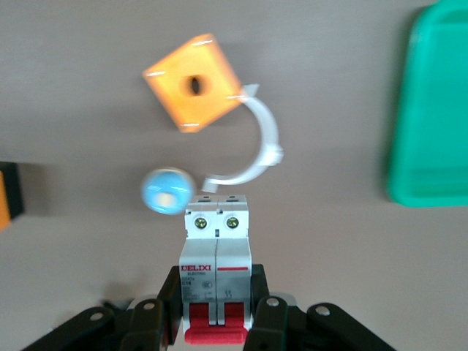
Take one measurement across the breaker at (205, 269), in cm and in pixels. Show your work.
Physical span ≈ 3.6 cm
Endpoints: (179, 269), (251, 269)
Apparent span = 251 - 179 = 72 px
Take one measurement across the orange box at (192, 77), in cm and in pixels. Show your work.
Physical span ≈ 8.0 cm
Endpoints: (174, 51), (219, 117)
Apparent span = √((219 - 174)² + (117 - 51)²) = 80 px
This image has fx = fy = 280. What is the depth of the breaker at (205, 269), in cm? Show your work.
Distance from the camera = focal length × physical span / apparent span = 280 × 3.6 / 72 = 14.0 cm
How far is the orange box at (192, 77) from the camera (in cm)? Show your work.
Distance from the camera = focal length × physical span / apparent span = 280 × 8.0 / 80 = 28.0 cm
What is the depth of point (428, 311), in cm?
50.5
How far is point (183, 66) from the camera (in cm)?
29.1
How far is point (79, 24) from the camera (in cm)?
32.6
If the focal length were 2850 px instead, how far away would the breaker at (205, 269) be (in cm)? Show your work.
Distance from the camera = focal length × physical span / apparent span = 2850 × 3.6 / 72 = 142.5 cm
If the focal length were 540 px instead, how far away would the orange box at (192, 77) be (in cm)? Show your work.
Distance from the camera = focal length × physical span / apparent span = 540 × 8.0 / 80 = 54.0 cm
